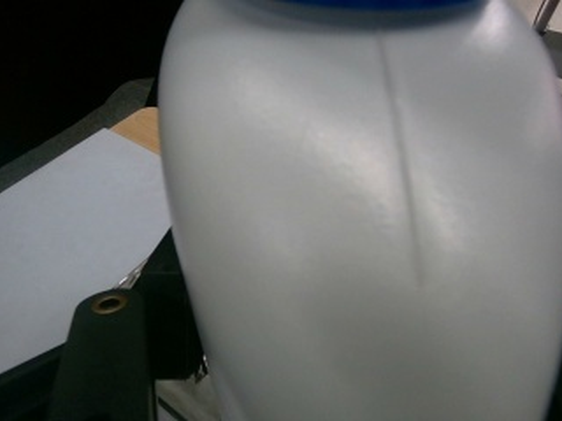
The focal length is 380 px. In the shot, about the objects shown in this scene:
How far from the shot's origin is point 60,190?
435 millimetres

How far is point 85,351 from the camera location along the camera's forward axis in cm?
6.1

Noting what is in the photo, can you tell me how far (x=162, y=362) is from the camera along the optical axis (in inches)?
3.04

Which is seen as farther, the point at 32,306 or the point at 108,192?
the point at 108,192

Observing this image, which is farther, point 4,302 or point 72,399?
point 4,302

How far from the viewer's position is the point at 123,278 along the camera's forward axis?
35.7 centimetres

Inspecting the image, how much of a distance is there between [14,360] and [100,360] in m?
0.329

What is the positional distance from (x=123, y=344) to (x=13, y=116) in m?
1.315

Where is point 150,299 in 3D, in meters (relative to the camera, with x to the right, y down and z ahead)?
(-0.027, 0.018, 0.077)

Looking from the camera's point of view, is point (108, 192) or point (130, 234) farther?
point (108, 192)

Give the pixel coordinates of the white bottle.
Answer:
(366, 218)

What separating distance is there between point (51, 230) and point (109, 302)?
38.5cm

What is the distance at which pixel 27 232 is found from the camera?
1.297 ft

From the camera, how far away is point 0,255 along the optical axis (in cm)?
37.7

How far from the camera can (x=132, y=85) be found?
1428 mm

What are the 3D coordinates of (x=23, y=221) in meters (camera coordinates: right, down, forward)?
(-0.275, 0.012, 0.405)

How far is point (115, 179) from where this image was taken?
447 millimetres

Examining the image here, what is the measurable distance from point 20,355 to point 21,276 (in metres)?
0.081
